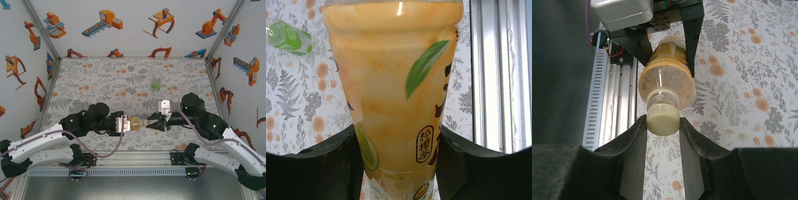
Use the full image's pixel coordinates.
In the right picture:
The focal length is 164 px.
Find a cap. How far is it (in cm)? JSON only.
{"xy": [663, 124], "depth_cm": 12.3}
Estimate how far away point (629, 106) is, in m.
0.459
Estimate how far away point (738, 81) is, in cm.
52.2
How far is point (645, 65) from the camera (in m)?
0.239
